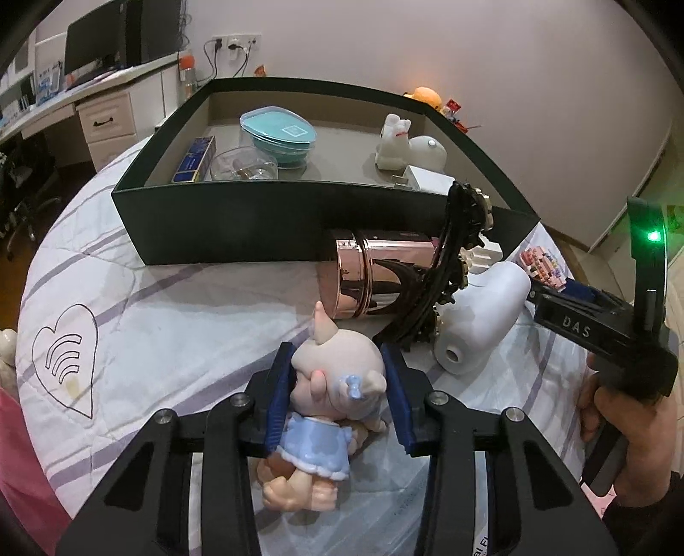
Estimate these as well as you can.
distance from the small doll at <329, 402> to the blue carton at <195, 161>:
0.193 m
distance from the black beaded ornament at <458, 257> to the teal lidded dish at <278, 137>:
0.156 m
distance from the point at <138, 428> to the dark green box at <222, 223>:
0.107 m
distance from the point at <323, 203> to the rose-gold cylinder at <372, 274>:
0.040 m
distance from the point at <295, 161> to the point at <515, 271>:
0.176 m
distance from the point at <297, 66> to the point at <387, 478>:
1.407 m
